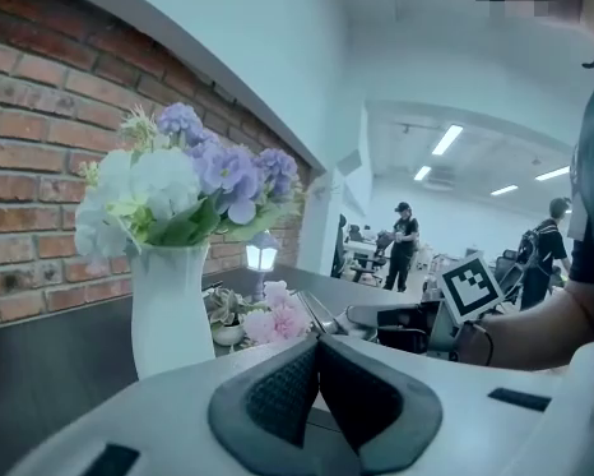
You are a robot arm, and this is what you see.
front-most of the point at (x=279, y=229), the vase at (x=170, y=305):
the vase at (x=170, y=305)
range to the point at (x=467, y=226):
3.87 metres
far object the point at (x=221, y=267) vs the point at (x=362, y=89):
the point at (x=362, y=89)
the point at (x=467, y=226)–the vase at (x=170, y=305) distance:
5.78 metres
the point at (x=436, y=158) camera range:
3.50 metres
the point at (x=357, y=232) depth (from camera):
3.63 metres
